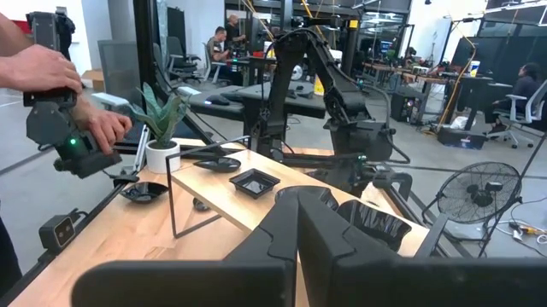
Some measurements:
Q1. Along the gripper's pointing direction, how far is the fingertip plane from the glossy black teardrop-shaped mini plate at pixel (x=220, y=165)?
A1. 0.369 m

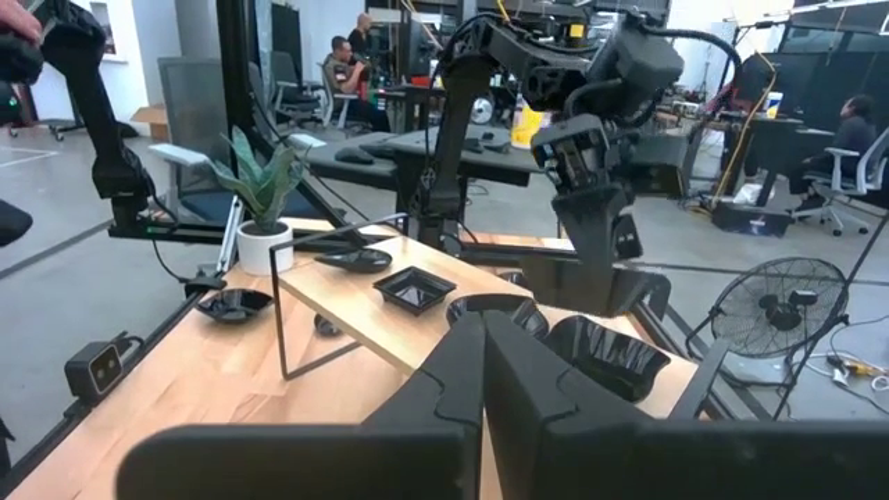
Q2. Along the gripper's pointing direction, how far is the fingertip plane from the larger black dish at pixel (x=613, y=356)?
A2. 0.219 m

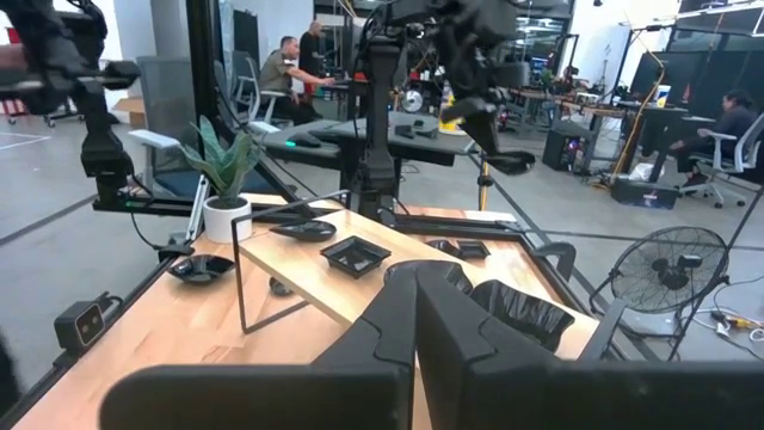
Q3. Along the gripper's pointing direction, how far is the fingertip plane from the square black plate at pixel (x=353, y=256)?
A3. 0.316 m

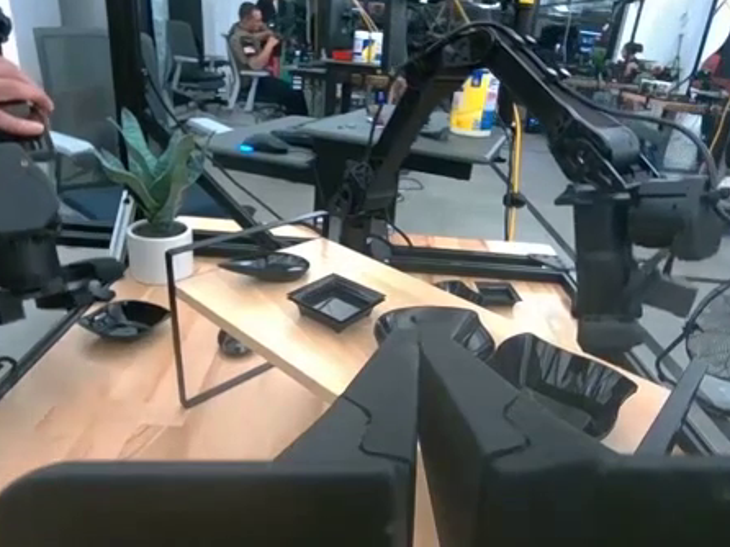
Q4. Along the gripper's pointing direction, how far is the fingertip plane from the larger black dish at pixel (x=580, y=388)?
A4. 0.212 m

